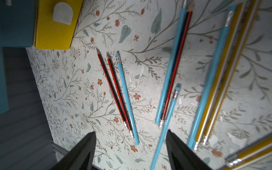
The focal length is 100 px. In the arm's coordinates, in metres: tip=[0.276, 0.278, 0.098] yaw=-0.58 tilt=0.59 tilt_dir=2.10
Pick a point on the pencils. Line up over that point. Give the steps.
Pencils: pixel (126, 95)
Spot straight below the gripper: (158, 104)
Offset right in the picture ≈ -0.065 m
Offset up in the picture ≈ 0.004 m
Picture right, in the arm's axes = (cos(yaw), sin(yaw)) = (cos(-0.58), sin(-0.58)) = (0.836, -0.548)
Picture up, in the arm's axes = (-sin(yaw), cos(yaw)) = (0.548, 0.836)
Move = offset right * picture right + offset up * picture up = -0.065 * (0.836, -0.548) + 0.004 * (0.548, 0.836) = (-0.052, 0.039) m
Target = tip + move = (0.276, 0.278) + (-0.052, 0.039) = (0.224, 0.317) m
Distance to move = sqrt((-0.052)^2 + 0.039^2) = 0.065 m
Lined up before moving (within 0.02 m)? 0.065 >= 0.02, so no
